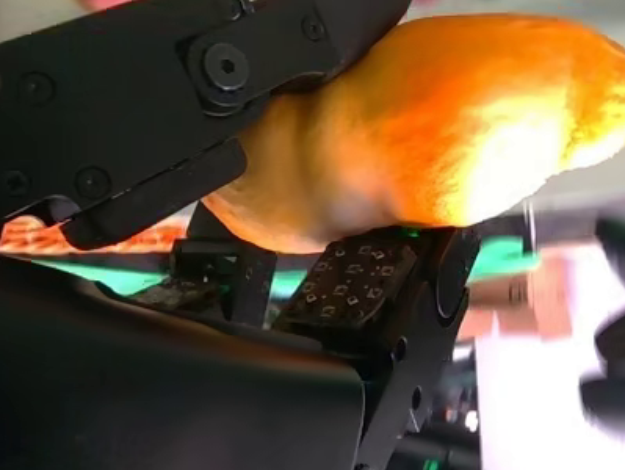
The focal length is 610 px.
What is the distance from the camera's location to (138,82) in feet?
0.241

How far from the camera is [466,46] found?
0.090 meters

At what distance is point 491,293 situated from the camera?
2.435 metres

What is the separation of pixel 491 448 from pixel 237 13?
313.5 cm

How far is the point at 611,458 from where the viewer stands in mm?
2368

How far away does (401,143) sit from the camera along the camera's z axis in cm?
9.2

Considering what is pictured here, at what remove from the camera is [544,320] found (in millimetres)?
2363

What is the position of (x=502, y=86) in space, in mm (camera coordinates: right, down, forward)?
(29, -22, 89)

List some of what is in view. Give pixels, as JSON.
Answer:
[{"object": "loaf", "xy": [483, 124]}]

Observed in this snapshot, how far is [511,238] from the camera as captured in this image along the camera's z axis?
1.275 meters

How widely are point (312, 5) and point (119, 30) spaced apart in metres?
0.029

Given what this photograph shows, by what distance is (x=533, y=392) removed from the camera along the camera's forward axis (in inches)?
105.44

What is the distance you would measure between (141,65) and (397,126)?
3.8 centimetres

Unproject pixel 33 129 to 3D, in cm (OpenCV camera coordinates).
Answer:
(-2.9, -1.1, 6.6)
